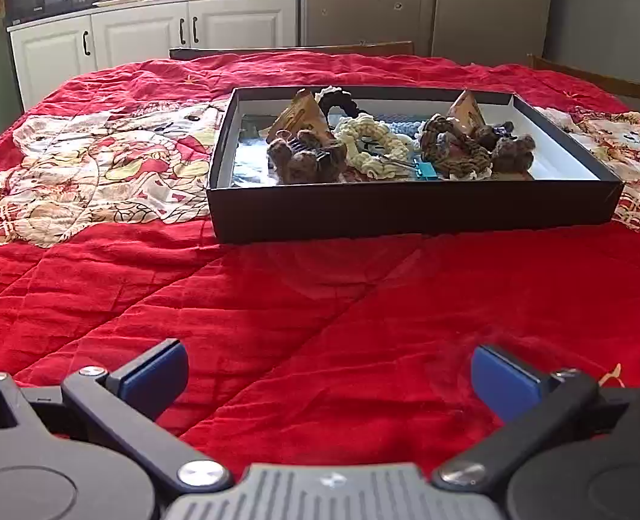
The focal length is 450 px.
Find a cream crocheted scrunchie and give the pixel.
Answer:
(376, 143)

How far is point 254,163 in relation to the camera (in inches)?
14.67

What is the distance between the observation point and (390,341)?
23.0cm

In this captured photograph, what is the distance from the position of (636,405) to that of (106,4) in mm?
2084

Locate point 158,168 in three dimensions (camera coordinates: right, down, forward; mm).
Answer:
(-142, -79, 369)

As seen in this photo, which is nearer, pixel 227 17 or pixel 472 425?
pixel 472 425

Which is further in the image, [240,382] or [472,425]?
[240,382]

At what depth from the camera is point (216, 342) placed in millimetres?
229

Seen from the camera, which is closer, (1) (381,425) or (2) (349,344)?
(1) (381,425)

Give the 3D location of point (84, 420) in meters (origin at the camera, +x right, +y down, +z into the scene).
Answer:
(-0.048, 0.033, 0.079)

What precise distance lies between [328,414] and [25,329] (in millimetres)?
188

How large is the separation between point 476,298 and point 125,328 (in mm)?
205

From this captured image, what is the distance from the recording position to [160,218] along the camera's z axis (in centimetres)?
31.6

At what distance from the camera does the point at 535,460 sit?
0.061 m

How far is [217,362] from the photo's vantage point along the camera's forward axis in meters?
0.219

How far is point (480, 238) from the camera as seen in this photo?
304mm

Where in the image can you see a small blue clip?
[424,171]

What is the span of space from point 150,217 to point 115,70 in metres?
0.477

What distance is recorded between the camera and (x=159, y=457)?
66 mm
